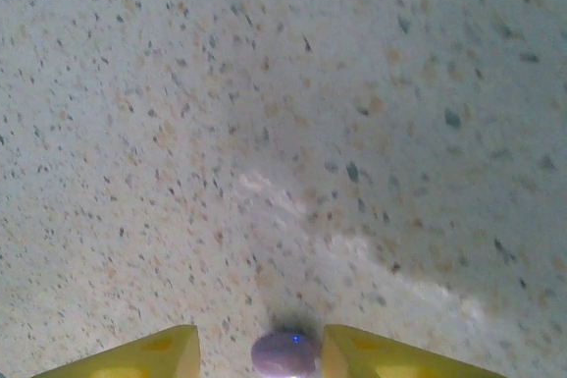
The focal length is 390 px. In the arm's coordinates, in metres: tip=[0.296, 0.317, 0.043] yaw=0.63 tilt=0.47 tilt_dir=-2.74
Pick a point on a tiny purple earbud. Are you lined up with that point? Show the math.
Tiny purple earbud: at (283, 354)
Where the gripper would land: (305, 278)
Offset right in the picture: about -0.003 m
Offset up in the picture: about -0.023 m
Picture right, in the arm's axes = (cos(yaw), sin(yaw)) = (cos(0.63), sin(0.63)) = (0.808, 0.589)
Picture up, in the arm's axes = (-sin(yaw), cos(yaw)) = (-0.589, 0.808)
Move = offset right * picture right + offset up * picture up = -0.003 * (0.808, 0.589) + (-0.023) * (-0.589, 0.808) = (0.011, -0.020) m
Goal = tip + move = (0.296, 0.317) + (0.011, -0.020) = (0.307, 0.297) m
Distance to move = sqrt(0.011^2 + (-0.020)^2) = 0.023 m
Lined up (within 0.02 m)? 0.023 >= 0.02, so no
